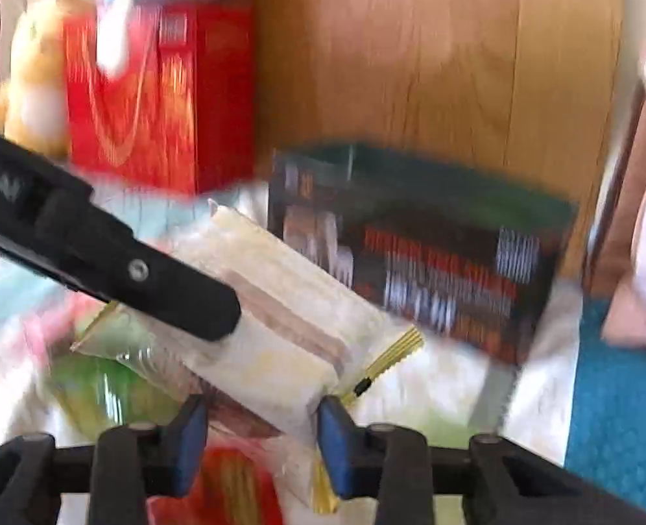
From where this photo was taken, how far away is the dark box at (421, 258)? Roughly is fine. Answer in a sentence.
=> The range from the camera to the dark box at (421, 258) is 28 cm.
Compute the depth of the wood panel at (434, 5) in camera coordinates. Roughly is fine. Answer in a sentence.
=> By my estimate, the wood panel at (434, 5) is 37 cm from the camera.
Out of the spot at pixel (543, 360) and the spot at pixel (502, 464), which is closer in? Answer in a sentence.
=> When the spot at pixel (543, 360) and the spot at pixel (502, 464) are compared by distance to the camera, the closer is the spot at pixel (502, 464).
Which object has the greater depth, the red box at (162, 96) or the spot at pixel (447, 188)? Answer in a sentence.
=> Between the spot at pixel (447, 188) and the red box at (162, 96), the one that lies farther from the camera is the red box at (162, 96).
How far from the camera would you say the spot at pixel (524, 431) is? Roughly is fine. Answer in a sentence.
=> By my estimate, the spot at pixel (524, 431) is 22 cm from the camera.
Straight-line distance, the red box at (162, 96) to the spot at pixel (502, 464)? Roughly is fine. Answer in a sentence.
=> Going straight from the red box at (162, 96) to the spot at pixel (502, 464) covers 44 cm.
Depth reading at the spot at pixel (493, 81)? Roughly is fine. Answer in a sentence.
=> The camera is separated from the spot at pixel (493, 81) by 38 cm.
